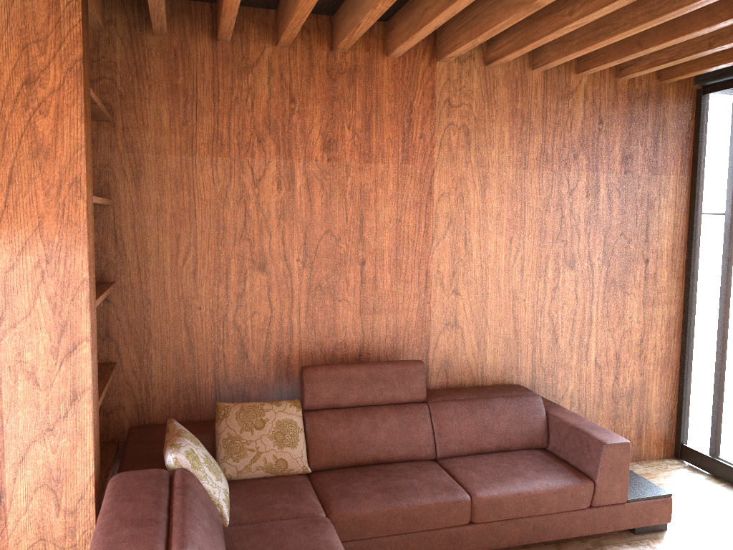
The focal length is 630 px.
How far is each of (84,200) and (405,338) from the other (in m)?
1.81

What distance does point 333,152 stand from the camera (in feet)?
10.5

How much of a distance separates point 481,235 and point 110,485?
2188 mm

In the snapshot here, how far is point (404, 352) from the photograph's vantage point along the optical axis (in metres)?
3.41

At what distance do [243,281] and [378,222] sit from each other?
753 millimetres

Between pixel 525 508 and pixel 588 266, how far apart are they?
1521 millimetres

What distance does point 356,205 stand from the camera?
10.7 ft

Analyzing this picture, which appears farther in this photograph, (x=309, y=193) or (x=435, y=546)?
(x=309, y=193)

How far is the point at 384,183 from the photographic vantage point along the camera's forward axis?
3.29m

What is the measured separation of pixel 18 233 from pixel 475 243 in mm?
2212

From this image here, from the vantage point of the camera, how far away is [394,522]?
261 cm

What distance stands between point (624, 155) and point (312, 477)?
98.7 inches

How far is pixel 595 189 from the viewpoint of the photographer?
12.0ft

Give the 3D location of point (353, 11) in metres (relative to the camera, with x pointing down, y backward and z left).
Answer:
(-1.16, -2.75, 0.10)

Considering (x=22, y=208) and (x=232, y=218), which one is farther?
(x=232, y=218)

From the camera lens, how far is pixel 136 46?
2891 millimetres

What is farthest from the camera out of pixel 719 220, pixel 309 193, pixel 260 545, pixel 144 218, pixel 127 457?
pixel 719 220

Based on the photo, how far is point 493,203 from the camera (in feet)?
11.4

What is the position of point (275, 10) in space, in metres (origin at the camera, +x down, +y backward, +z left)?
(-1.29, -3.05, 0.49)

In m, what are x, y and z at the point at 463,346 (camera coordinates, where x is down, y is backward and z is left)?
(0.38, -3.51, -0.48)

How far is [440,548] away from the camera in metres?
2.69

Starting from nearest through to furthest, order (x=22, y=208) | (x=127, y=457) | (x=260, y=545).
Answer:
(x=22, y=208)
(x=260, y=545)
(x=127, y=457)

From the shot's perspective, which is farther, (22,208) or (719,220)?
(719,220)
